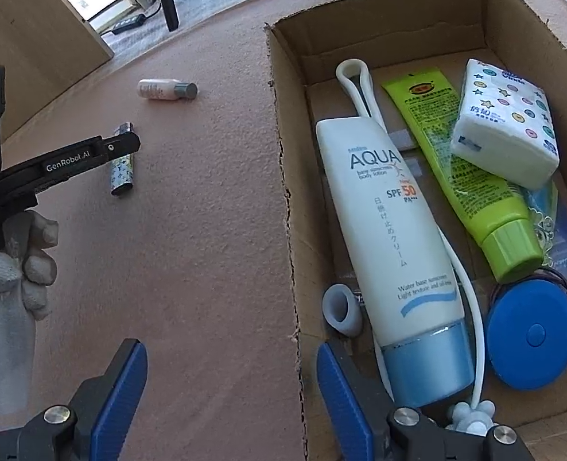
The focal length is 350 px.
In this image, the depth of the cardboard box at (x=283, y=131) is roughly 172 millimeters.
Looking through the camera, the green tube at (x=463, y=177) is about 169 millimeters away.
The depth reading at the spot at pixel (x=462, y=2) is 186 millimeters.
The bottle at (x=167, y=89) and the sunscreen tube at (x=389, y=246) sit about 260 millimeters from each other.
